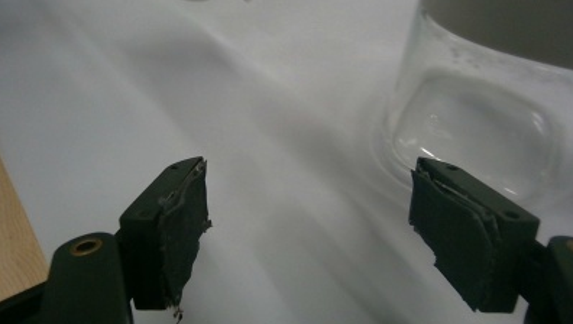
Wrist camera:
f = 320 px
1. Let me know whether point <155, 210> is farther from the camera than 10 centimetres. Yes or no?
no
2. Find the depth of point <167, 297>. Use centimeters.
6.6
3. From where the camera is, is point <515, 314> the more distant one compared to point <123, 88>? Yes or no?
no
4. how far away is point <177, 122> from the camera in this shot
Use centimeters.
16.2
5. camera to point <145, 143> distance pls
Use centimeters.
15.6
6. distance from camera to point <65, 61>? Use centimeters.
19.5
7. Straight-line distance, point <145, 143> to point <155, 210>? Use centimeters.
10.2
